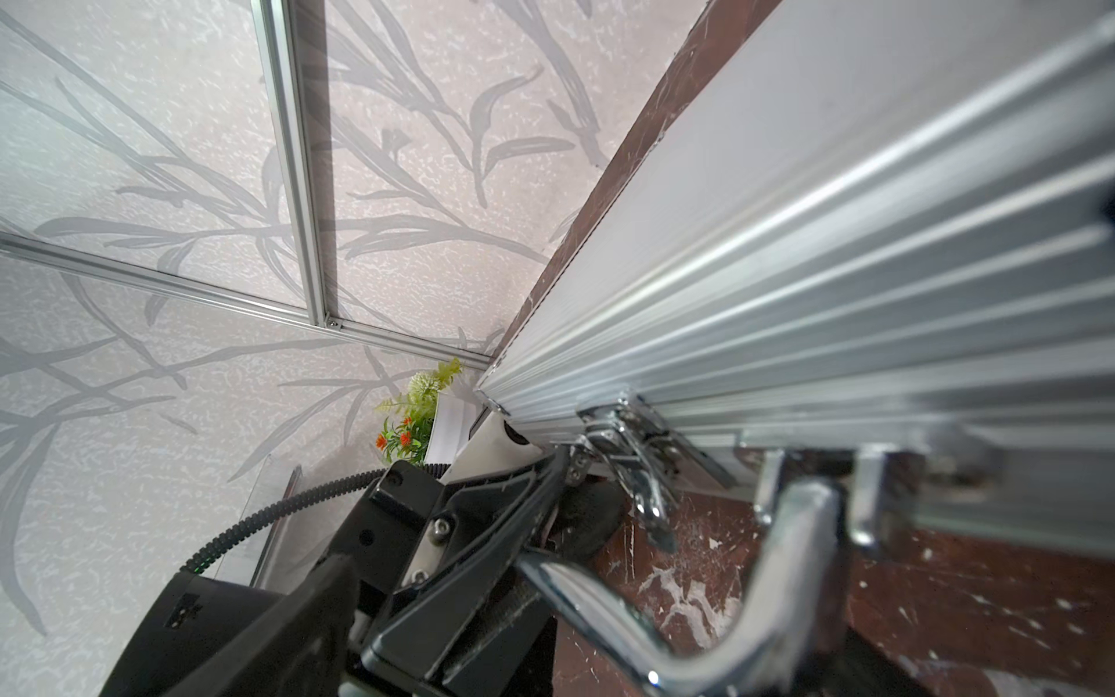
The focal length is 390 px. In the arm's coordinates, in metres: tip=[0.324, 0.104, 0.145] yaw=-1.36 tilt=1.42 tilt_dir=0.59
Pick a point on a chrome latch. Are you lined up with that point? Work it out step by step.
Chrome latch: at (629, 439)
Going straight down, the gripper lands at: (912, 617)
Offset right in the image: about 0.023 m (measured in the arm's xy plane; from this camera angle, the point appears left of the landing spot)
Offset up in the image: about 0.026 m
Image right, in the arm's axes = (cos(yaw), sin(yaw)) = (cos(-1.36), sin(-1.36)) = (0.209, -0.978)
Image up, in the arm's axes = (-sin(yaw), cos(yaw)) = (0.978, 0.209)
Move = offset right * image right + offset up * image up = 0.023 * (0.209, -0.978) + 0.026 * (0.978, 0.209) = (0.030, -0.017) m
Target = tip + move = (0.324, 0.104) + (0.030, -0.017) = (0.354, 0.087) m
Distance to move = sqrt(0.030^2 + (-0.017)^2) = 0.034 m
Lined up (within 0.02 m)? 0.034 >= 0.02, so no
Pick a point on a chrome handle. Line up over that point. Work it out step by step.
Chrome handle: at (787, 630)
Going straight down, the gripper lands at: (912, 617)
Offset right in the image: about 0.052 m (measured in the arm's xy plane; from this camera angle, the point appears left of the landing spot)
Offset up in the image: about -0.015 m
Image right, in the arm's axes = (cos(yaw), sin(yaw)) = (cos(-1.36), sin(-1.36)) = (0.209, -0.978)
Image up, in the arm's axes = (-sin(yaw), cos(yaw)) = (0.978, 0.209)
Move = offset right * image right + offset up * image up = 0.052 * (0.209, -0.978) + (-0.015) * (0.978, 0.209) = (-0.004, -0.054) m
Target = tip + move = (0.324, 0.104) + (-0.004, -0.054) = (0.320, 0.050) m
Distance to move = sqrt((-0.004)^2 + (-0.054)^2) = 0.054 m
Lined up already (within 0.02 m)? 0.054 >= 0.02, so no
